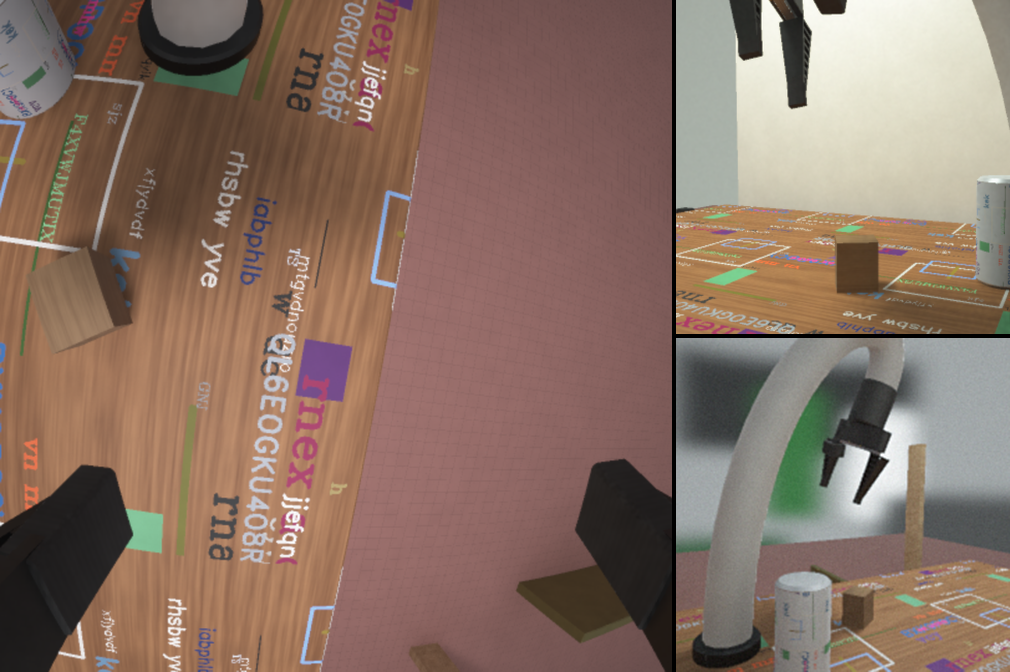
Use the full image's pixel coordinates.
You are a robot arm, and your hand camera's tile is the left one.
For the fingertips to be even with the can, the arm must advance 10.9cm.
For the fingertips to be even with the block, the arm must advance 12.9cm.
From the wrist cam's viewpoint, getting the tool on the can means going up.
